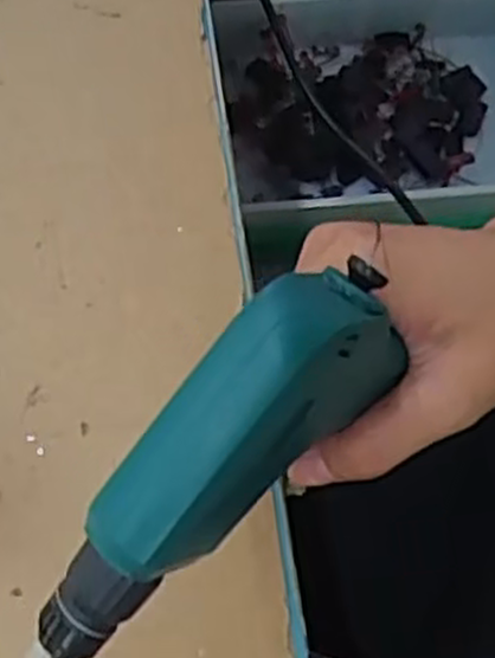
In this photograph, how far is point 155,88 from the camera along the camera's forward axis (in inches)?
16.16

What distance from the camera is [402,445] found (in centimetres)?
29.3

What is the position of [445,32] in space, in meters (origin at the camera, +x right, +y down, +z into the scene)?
(0.283, -0.426, 1.328)

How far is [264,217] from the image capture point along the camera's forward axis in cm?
110.9

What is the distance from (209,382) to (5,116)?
227 millimetres

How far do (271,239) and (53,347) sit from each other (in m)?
0.765

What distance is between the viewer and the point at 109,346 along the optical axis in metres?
0.364

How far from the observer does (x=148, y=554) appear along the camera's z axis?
230 mm

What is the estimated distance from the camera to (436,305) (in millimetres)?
291

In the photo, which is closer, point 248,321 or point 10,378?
point 248,321

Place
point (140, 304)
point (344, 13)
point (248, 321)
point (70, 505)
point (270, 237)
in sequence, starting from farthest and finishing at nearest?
point (344, 13) > point (270, 237) > point (140, 304) > point (70, 505) > point (248, 321)

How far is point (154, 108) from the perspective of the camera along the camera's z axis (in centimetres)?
40.7

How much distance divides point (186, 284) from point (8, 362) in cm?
7.8

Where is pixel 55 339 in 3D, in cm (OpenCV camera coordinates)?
(-7.7, 0.4, 36.4)

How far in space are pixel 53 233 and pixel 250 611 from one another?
0.169m

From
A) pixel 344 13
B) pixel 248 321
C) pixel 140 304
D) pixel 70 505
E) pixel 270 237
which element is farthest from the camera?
pixel 344 13

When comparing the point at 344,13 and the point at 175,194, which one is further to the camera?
the point at 344,13

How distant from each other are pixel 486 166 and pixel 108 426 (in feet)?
3.268

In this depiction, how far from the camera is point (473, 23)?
1.326 meters

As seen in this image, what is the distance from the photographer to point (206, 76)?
42.1cm

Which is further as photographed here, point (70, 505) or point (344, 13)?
point (344, 13)

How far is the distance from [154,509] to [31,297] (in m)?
0.166

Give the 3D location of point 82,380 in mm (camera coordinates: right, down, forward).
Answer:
(-65, 20, 358)
